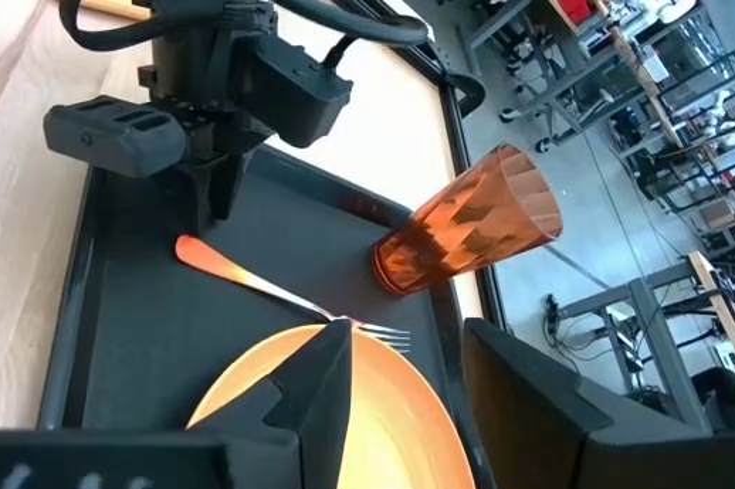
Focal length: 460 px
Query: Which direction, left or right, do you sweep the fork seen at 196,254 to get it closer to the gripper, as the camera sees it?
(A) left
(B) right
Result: B
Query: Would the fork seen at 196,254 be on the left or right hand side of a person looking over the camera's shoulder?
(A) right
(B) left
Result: B
